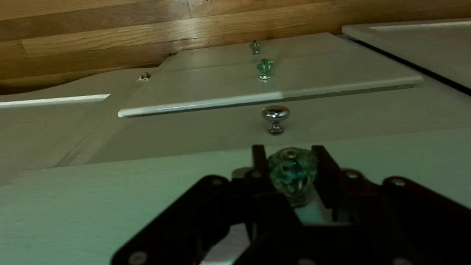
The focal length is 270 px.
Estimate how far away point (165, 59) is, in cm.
78.2
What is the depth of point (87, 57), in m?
0.87
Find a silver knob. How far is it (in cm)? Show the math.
Location: (275, 119)
Edges: (275, 105), (275, 134)
Apparent size = 134 − 105 = 29 px
True size ≈ 3.2 cm
Depth = focal length × true size / apparent size = 270 × 3.2 / 29 = 29.8 cm
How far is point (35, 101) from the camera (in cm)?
55.7
